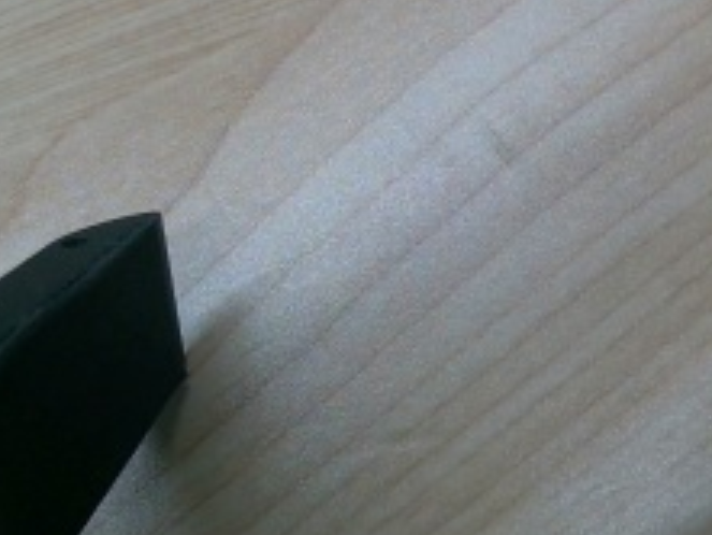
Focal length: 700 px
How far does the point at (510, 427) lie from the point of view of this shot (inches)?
3.6
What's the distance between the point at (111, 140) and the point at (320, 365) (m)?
0.051
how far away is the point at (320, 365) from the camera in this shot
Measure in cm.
9.8
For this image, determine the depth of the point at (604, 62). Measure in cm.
11.0
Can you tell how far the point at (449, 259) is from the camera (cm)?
10.1
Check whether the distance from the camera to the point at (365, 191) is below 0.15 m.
Yes
